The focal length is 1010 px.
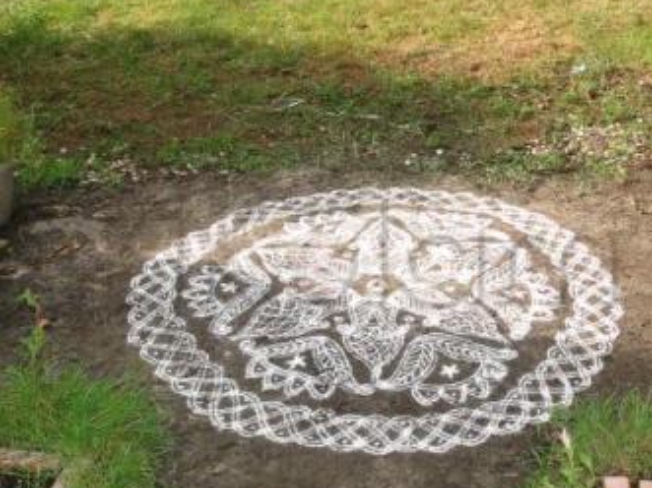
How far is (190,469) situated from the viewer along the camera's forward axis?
2.88 m

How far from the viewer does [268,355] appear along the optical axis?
3279mm

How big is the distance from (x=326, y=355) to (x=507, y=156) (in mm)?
1494

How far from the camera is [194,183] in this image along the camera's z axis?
14.1 feet

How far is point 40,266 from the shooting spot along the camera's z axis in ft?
12.6

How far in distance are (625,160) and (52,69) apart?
119 inches

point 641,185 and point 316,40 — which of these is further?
point 316,40

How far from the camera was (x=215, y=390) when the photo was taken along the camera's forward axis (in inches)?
124

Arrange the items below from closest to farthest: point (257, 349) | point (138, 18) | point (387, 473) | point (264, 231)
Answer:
point (387, 473) < point (257, 349) < point (264, 231) < point (138, 18)

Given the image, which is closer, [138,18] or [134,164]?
[134,164]

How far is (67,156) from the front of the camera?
458cm

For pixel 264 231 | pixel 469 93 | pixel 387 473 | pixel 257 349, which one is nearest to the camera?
pixel 387 473

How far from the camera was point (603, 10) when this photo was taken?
18.3 feet

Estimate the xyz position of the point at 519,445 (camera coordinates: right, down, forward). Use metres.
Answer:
(0.55, 0.58, 2.85)

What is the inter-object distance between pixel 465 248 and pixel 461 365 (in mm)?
659

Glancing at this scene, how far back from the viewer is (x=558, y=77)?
4.93 metres

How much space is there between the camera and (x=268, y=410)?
3066 millimetres

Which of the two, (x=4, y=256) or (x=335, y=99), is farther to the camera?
(x=335, y=99)

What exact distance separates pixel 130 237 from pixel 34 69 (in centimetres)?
188

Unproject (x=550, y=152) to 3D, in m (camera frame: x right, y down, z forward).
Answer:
(0.97, -0.40, 4.31)

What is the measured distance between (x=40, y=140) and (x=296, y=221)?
1450mm

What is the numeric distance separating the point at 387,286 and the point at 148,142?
1.61 meters

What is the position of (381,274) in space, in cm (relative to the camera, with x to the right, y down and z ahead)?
(20, 11, 360)
